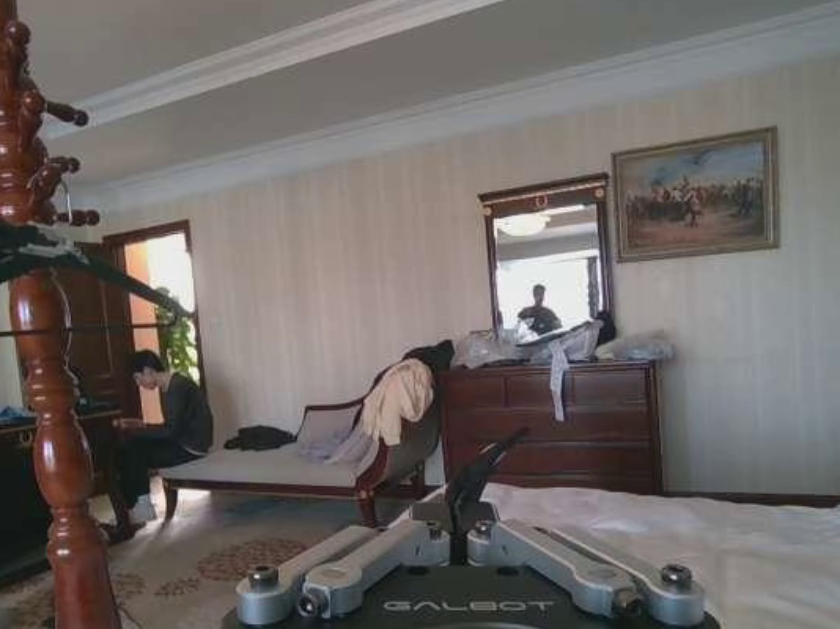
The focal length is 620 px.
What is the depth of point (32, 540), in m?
3.28
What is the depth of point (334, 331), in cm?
433.6
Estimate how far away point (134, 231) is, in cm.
503.3
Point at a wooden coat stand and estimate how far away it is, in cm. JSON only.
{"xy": [27, 176], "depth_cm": 94.9}
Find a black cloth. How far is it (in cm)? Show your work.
Location: (143, 453)
Edges: (118, 479), (172, 439)
Apparent span = sqrt((172 - 118)^2 + (479 - 439)^2) = 67 px
Physical span ≈ 39.9 cm
Depth = focal length * physical span / apparent span = 620 * 39.9 / 67 = 369.2 cm
